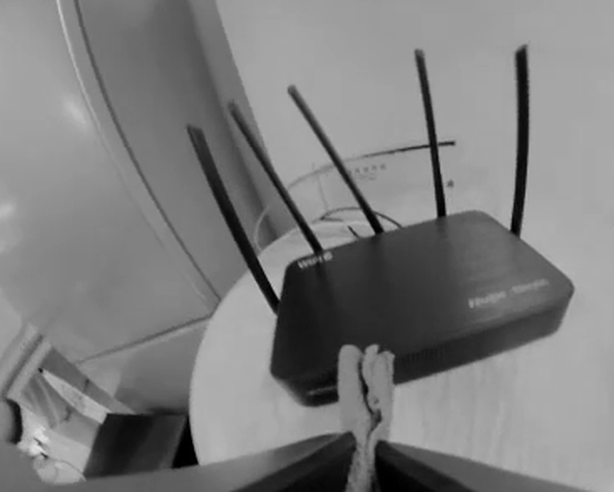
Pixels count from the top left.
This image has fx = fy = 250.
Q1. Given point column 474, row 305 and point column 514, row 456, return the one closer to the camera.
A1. point column 514, row 456

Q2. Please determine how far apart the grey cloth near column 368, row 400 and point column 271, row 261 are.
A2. 359 mm

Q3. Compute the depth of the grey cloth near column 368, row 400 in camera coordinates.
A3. 96 mm

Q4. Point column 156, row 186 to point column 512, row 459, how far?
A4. 534 mm

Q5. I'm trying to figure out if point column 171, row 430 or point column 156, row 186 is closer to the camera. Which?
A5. point column 156, row 186

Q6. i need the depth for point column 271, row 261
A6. 443 mm

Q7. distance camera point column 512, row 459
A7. 82 mm

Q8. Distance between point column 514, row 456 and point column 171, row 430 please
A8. 686 mm

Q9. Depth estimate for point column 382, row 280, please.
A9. 217 mm

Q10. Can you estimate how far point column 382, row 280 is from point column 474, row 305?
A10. 85 mm

